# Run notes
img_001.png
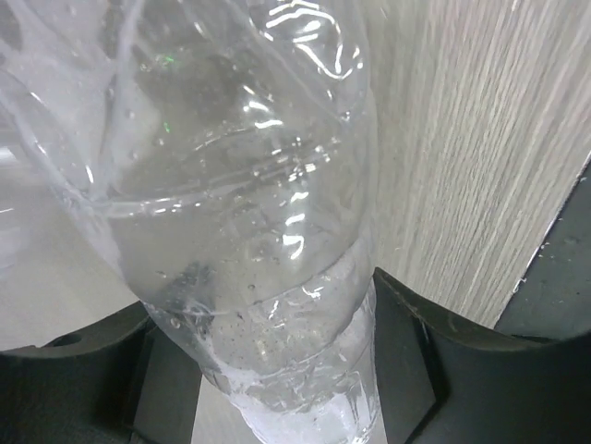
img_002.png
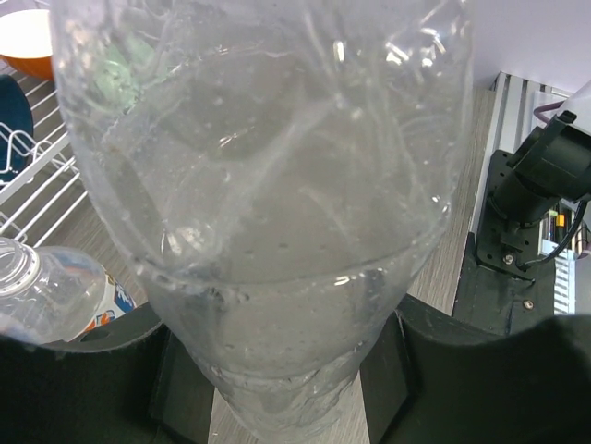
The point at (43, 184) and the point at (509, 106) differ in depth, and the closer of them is the point at (43, 184).
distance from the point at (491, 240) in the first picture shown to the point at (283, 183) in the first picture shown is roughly sixteen centimetres
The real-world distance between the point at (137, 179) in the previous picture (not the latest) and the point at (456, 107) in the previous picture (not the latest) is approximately fourteen centimetres.
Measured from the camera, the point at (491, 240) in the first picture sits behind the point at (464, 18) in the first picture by seven centimetres.
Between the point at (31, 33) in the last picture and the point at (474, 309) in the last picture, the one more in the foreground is the point at (474, 309) in the last picture.
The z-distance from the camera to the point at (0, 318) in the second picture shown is twenty centimetres.
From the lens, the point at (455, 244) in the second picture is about forty-four centimetres away.
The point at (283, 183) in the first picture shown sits ten centimetres from the camera.
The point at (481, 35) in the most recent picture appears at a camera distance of sixty centimetres.
